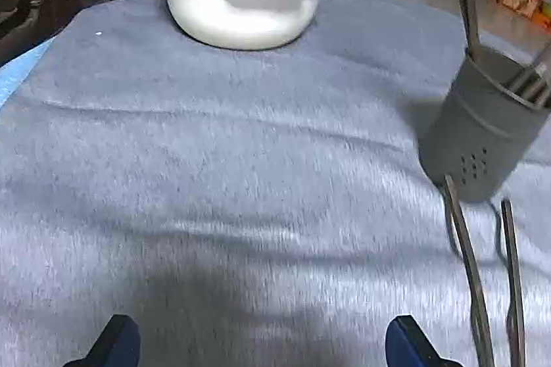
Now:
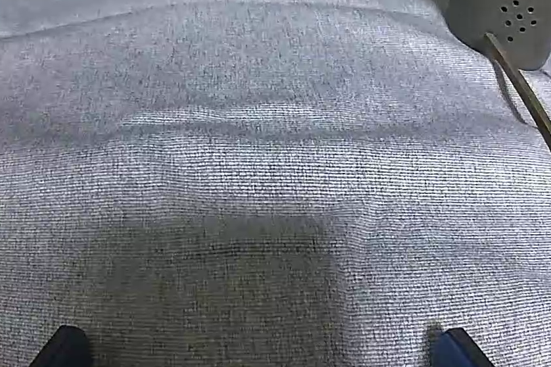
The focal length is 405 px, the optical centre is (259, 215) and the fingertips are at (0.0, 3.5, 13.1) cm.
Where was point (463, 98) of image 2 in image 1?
[413, 230]
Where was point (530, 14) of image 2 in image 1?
[482, 166]
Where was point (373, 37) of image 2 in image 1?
[355, 170]
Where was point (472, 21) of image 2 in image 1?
[437, 162]
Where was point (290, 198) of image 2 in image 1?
[275, 302]
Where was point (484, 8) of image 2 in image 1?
[447, 155]
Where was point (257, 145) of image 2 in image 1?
[258, 262]
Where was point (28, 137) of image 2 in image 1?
[92, 221]
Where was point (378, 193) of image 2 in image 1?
[333, 305]
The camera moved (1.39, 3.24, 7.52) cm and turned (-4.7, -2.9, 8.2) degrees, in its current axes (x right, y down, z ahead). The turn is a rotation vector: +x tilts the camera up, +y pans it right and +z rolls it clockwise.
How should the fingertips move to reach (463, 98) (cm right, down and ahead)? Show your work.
Match in image 1: (413, 230)
Lens distortion: too large to triangulate
Depth by eye ≈ 17.5 cm
Right of the camera ≈ 10.0 cm
Down from the camera ≈ -5.8 cm
From the fingertips = (right, down, depth) − fingertips = (10.0, -5.8, 17.5) − (0.0, 3.5, 13.1) = (10.0, -9.3, 4.4) cm
Between the fingers? no
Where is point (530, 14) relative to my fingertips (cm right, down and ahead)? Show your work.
Match in image 1: (482, 166)
Lens distortion: too large to triangulate
Depth by eye ≈ 16.4 cm
Right of the camera ≈ 14.8 cm
Down from the camera ≈ -11.0 cm
From the fingertips = (right, down, depth) − fingertips = (14.8, -11.0, 16.4) − (0.0, 3.5, 13.1) = (14.8, -14.5, 3.3) cm
Between the fingers? no
